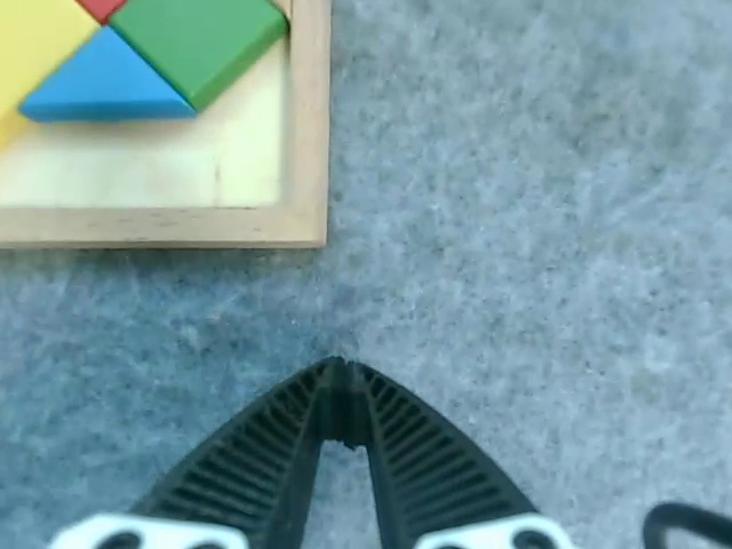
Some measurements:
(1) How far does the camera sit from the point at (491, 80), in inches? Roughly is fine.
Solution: approximately 6 inches
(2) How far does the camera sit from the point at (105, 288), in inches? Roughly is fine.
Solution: approximately 6 inches
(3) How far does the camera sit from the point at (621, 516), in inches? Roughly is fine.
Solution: approximately 5 inches
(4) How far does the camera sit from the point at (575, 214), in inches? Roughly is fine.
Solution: approximately 5 inches
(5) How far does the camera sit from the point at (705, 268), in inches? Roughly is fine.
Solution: approximately 5 inches
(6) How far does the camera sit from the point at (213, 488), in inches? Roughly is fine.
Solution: approximately 3 inches
